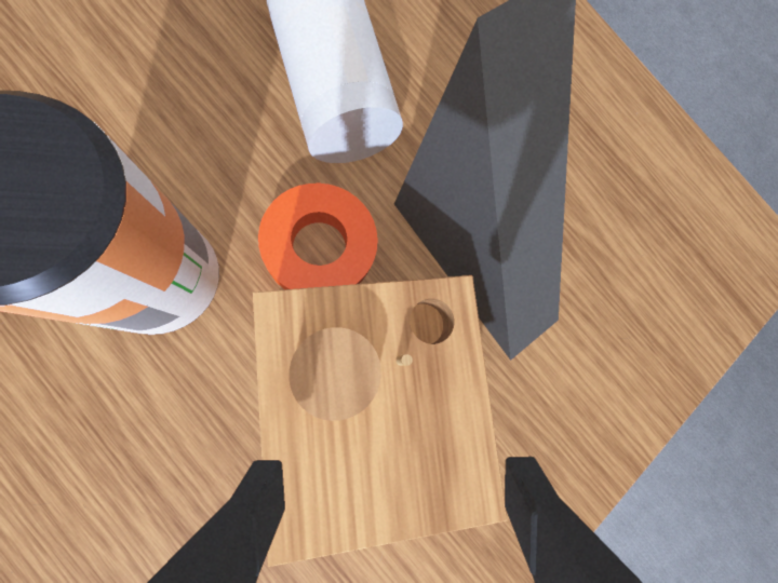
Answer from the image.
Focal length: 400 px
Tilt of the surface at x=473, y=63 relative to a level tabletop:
90°
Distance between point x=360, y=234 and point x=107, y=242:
13 cm
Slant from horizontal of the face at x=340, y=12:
11°
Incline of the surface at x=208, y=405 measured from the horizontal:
0°
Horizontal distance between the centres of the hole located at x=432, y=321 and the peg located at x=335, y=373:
5 cm
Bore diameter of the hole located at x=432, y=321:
2 cm
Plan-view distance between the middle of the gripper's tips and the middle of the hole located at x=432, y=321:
6 cm
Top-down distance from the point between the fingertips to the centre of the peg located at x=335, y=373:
4 cm
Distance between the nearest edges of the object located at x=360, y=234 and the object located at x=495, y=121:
2 cm
